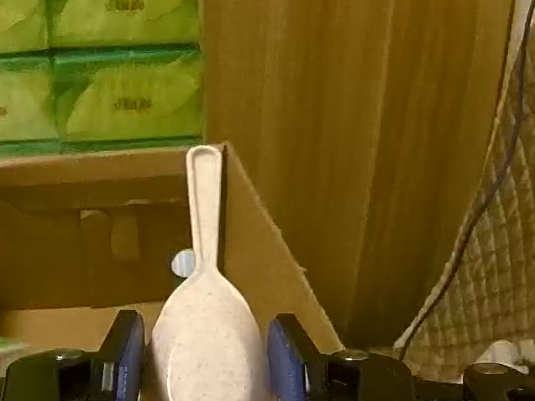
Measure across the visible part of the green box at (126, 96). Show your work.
Physical size ~ 12.2 cm
Edge pixels: (56, 100), (202, 92)
Apparent size = sqrt((202 - 56)**2 + (100 - 92)**2) = 146 px
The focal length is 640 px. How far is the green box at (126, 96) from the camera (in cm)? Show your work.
Depth = focal length * physical size / apparent size = 640 * 12.2 / 146 = 53.5 cm
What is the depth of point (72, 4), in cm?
49.0
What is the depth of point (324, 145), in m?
0.810
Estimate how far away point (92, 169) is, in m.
0.409
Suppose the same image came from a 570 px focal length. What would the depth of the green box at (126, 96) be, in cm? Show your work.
Depth = focal length * physical size / apparent size = 570 * 12.2 / 146 = 47.6 cm
